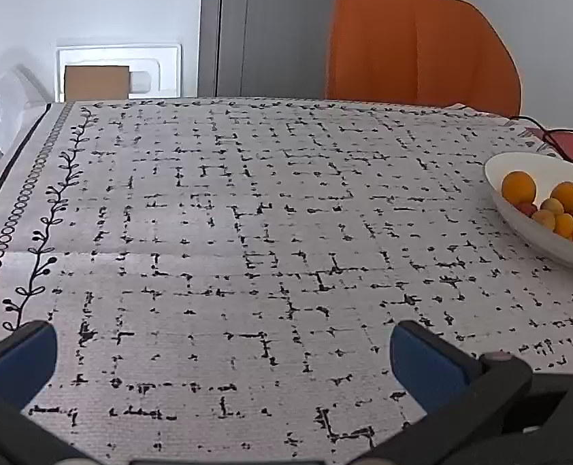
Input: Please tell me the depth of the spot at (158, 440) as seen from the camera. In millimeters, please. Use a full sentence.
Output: The estimated depth of the spot at (158, 440) from the camera is 235 mm.
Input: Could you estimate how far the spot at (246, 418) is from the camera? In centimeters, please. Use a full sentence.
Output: From the viewpoint of this photo, the spot at (246, 418) is 25.7 cm away.
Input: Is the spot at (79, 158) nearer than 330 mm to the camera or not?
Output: no
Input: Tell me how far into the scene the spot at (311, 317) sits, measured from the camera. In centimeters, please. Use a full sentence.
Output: The estimated depth of the spot at (311, 317) from the camera is 33.3 cm.
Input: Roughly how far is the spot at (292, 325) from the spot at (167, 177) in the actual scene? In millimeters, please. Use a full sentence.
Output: distance from the spot at (292, 325) to the spot at (167, 177) is roughly 211 mm
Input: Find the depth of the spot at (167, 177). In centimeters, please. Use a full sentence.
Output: Along the camera's viewing axis, the spot at (167, 177) is 46.3 cm out.
